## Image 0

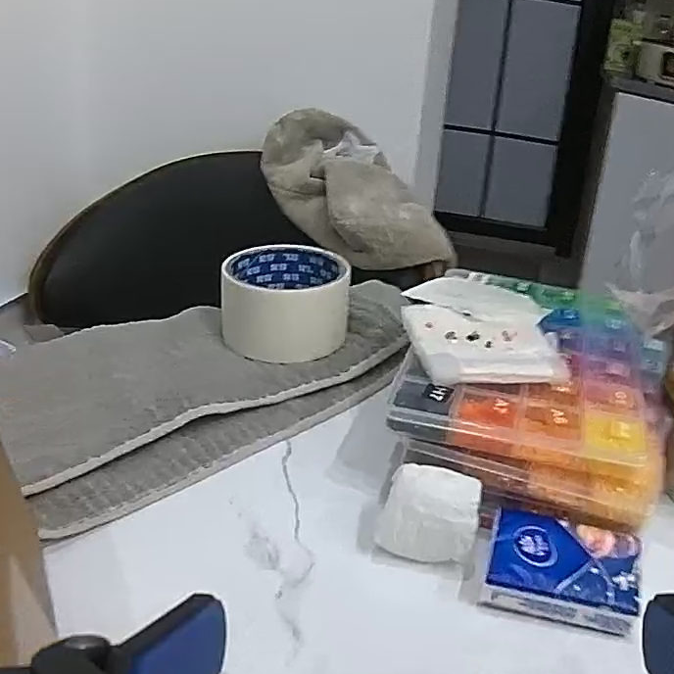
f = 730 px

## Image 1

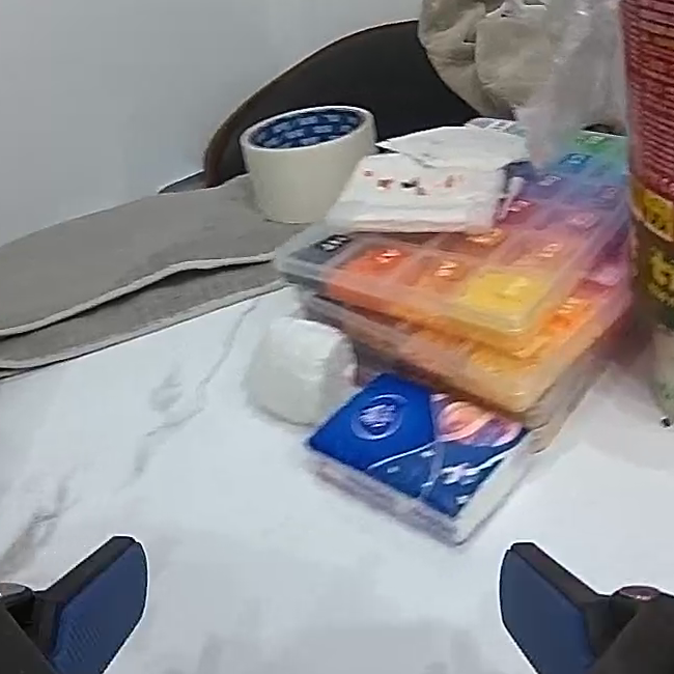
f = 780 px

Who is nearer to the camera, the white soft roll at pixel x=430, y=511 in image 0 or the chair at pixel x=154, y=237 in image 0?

white soft roll

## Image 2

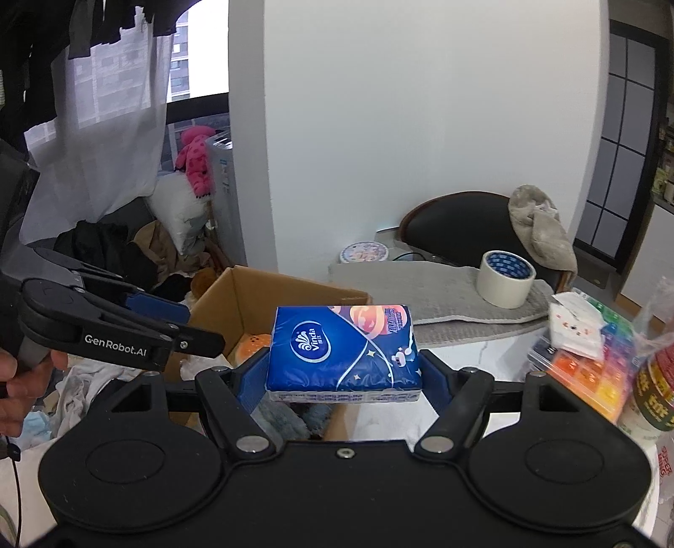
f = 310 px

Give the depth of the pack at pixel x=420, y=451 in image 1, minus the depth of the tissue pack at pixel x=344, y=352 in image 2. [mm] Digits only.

153

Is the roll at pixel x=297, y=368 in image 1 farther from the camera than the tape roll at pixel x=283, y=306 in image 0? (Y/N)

N

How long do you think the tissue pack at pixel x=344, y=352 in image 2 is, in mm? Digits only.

63

